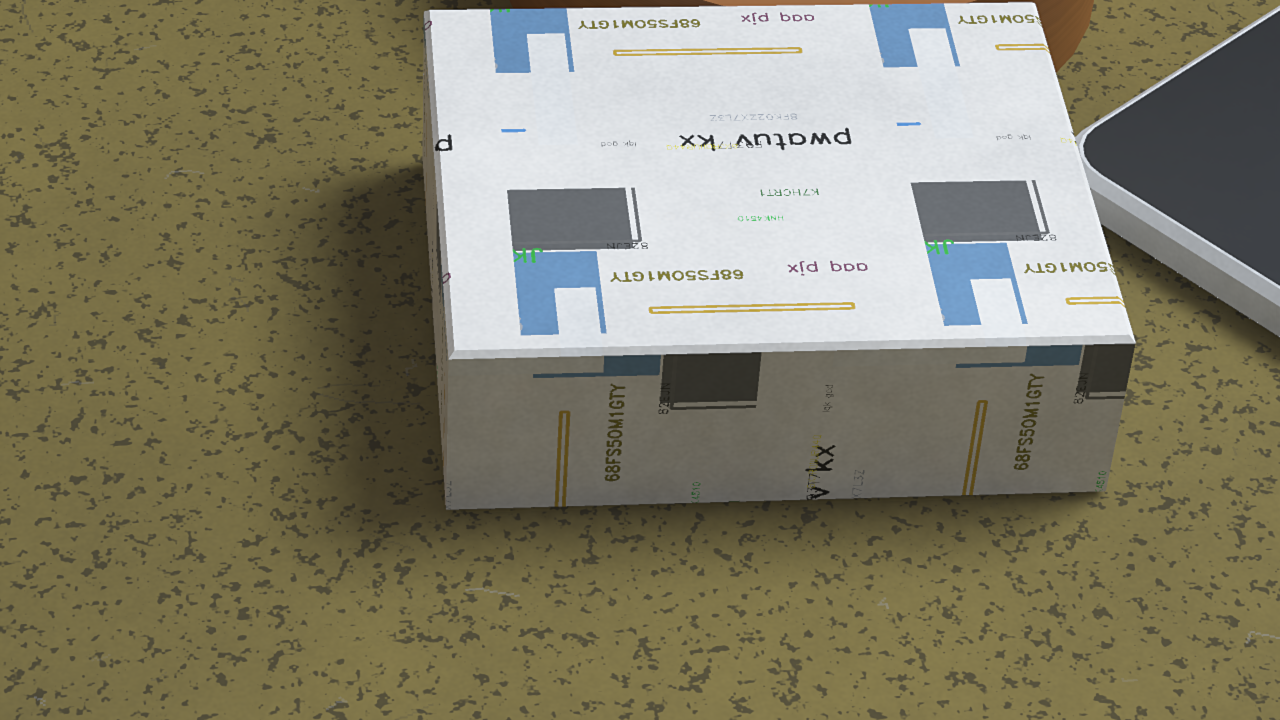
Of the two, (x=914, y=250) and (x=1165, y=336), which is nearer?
(x=914, y=250)

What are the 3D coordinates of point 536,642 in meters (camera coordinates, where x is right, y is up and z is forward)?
(-0.013, -0.036, 0.427)

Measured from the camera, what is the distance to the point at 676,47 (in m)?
0.474

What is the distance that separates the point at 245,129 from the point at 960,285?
0.121m

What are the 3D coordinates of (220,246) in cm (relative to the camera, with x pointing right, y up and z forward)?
(-6.0, 1.6, 48.1)

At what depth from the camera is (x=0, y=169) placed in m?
0.491

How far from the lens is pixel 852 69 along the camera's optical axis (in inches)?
18.60

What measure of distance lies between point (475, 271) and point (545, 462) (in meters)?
0.027

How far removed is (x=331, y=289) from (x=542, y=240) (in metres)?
0.046

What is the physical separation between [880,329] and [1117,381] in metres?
0.033

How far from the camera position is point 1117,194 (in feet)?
1.602

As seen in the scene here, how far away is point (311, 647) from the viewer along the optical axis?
0.424 meters

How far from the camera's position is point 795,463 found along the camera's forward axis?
1.452 ft

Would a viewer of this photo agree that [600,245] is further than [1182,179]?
No

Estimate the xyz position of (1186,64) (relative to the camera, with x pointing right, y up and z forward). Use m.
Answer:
(0.086, 0.046, 0.525)

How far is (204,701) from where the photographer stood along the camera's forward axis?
0.417 metres

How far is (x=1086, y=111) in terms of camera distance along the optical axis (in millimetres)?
515

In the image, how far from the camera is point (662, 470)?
441 mm

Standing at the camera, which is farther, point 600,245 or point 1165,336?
point 1165,336

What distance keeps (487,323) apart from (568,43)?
6.1 cm

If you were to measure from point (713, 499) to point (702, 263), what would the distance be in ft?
0.105
